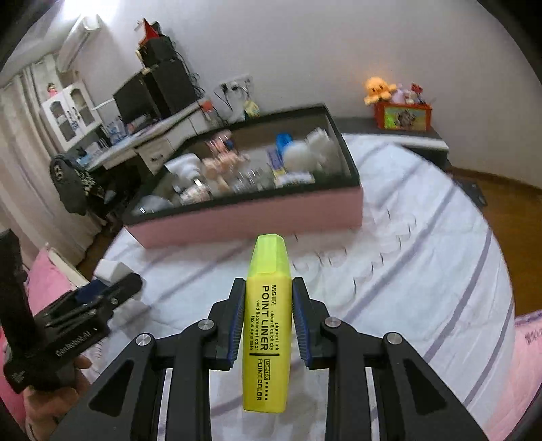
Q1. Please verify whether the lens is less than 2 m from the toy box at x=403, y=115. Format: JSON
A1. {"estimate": true}

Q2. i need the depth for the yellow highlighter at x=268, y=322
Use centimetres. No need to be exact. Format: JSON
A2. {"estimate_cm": 9}

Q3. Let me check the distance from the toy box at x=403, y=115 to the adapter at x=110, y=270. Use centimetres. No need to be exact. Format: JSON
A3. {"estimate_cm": 126}

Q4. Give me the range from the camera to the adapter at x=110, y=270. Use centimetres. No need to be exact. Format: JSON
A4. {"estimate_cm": 15}

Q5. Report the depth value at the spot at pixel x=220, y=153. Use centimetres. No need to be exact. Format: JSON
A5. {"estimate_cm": 31}

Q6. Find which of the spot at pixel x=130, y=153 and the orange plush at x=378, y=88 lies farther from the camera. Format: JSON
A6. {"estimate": "spot at pixel x=130, y=153"}

